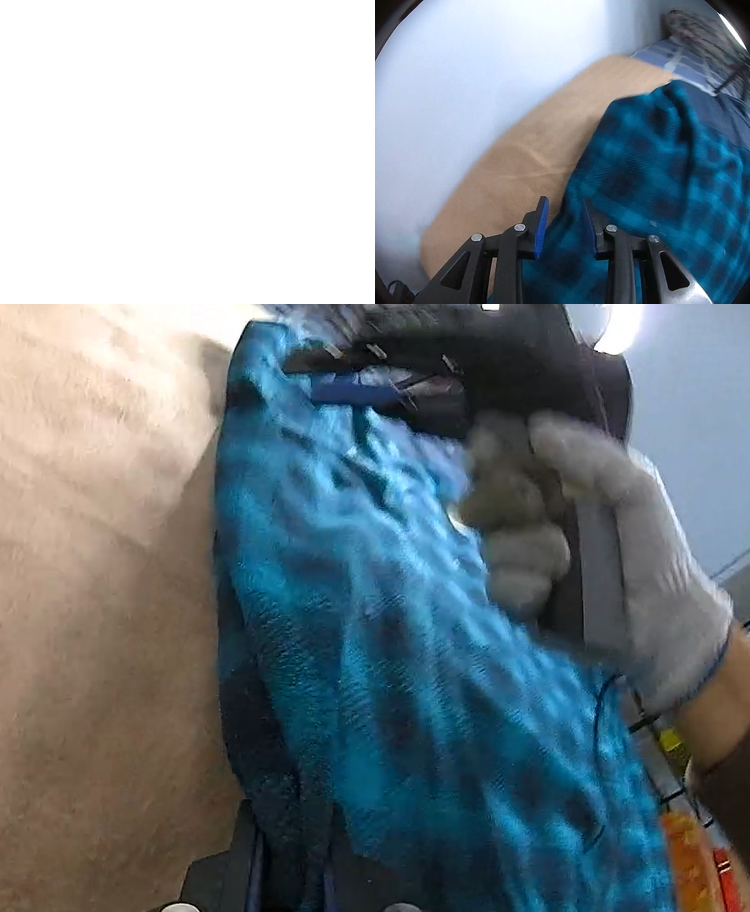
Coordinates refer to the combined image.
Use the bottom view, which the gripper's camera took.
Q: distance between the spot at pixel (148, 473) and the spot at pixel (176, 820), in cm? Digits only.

14.4

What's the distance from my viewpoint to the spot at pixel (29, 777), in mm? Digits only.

97

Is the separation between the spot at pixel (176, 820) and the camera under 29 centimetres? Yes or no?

Yes

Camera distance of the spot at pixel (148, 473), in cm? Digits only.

19.7

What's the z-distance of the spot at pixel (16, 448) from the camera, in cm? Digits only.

14.6

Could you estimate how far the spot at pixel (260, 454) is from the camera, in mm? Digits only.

237

